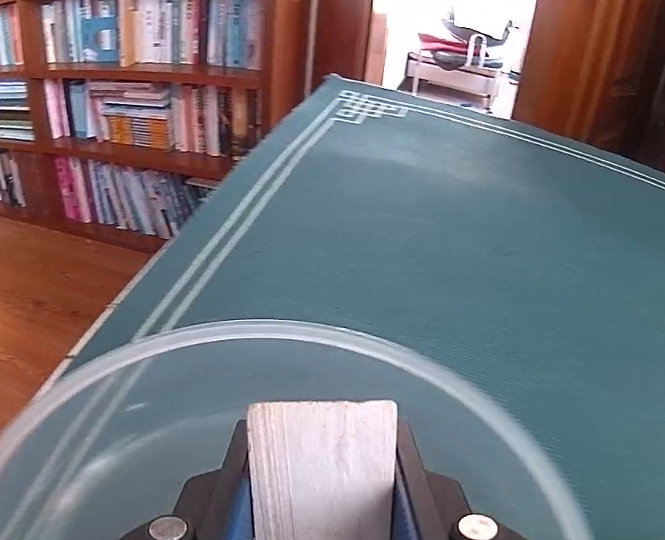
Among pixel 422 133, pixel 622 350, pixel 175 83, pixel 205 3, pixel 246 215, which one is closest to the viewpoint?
pixel 622 350

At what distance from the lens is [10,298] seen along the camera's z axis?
120.8 centimetres

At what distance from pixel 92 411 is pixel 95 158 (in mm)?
1338

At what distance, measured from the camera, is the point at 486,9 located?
8.044 ft

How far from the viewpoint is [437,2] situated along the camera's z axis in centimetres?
251.5

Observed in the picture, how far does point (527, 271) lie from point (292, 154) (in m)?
0.205

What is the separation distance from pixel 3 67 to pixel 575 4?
1.562m

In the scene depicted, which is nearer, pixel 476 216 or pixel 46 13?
pixel 476 216

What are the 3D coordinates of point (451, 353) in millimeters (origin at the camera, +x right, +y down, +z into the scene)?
(61, 42, 242)

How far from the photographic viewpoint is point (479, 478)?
0.167 meters

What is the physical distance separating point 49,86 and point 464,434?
151.0cm

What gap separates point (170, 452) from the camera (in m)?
0.181

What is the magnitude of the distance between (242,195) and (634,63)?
77.2 cm

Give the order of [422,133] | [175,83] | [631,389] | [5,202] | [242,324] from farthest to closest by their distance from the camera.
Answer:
[5,202] > [175,83] > [422,133] > [631,389] > [242,324]

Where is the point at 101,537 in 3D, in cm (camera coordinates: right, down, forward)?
(-8.7, 9.8, 14.9)

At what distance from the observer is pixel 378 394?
190 millimetres

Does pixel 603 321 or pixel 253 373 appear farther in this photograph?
pixel 603 321

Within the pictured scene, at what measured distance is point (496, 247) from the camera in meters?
0.318

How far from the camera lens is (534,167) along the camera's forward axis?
425 mm

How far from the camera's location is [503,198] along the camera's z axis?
0.370 m

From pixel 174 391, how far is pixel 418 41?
2.944m

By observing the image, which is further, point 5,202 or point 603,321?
point 5,202

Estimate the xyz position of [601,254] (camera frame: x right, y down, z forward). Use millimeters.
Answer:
(199, -14, 326)
